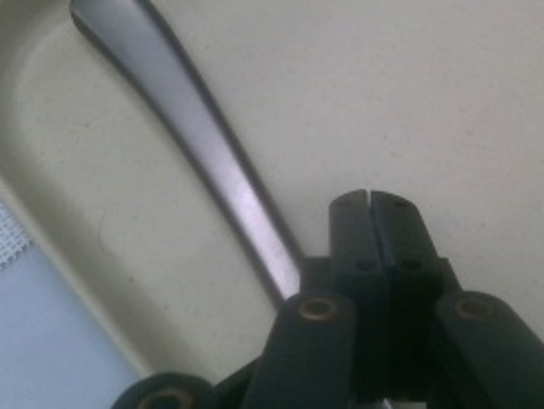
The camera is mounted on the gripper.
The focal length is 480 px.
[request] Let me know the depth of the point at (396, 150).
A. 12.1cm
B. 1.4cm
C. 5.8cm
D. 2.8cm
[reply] A.
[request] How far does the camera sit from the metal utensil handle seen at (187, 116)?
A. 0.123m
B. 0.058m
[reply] A.
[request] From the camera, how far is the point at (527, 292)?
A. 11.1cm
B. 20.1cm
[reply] A.
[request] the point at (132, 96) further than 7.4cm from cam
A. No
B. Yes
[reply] B.
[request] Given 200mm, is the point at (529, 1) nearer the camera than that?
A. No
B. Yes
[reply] B.
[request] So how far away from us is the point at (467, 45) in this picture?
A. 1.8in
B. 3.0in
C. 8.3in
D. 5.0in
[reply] D.
